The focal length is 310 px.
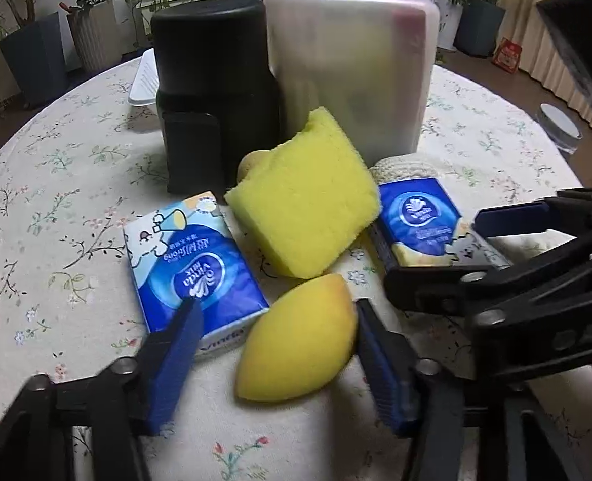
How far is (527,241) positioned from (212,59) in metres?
0.237

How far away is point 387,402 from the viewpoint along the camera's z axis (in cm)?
7.3

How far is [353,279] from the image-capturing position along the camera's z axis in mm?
163

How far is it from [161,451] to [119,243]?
0.122 metres

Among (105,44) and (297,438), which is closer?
(297,438)

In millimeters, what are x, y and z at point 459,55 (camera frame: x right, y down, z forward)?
(1340, -1443, 1931)

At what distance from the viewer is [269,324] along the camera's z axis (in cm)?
11.3

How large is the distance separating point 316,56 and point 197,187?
0.109 m

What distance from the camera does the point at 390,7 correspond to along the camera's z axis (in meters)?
0.131

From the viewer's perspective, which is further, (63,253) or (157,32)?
(63,253)

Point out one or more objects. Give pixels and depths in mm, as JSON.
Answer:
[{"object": "yellow egg-shaped sponge", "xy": [296, 339], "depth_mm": 106}, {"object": "round table", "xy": [24, 186], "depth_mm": 197}, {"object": "yellow rectangular sponge", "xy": [308, 201], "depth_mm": 138}, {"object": "black container", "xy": [216, 75], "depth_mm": 146}]

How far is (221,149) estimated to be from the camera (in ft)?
0.562

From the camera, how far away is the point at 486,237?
0.180 meters

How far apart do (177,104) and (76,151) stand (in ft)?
0.494

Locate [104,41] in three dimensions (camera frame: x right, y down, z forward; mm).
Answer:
(-1044, -1096, 1218)

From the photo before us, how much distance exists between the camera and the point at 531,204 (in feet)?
0.485

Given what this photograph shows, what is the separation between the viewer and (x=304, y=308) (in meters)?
0.112

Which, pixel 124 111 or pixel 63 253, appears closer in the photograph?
pixel 63 253
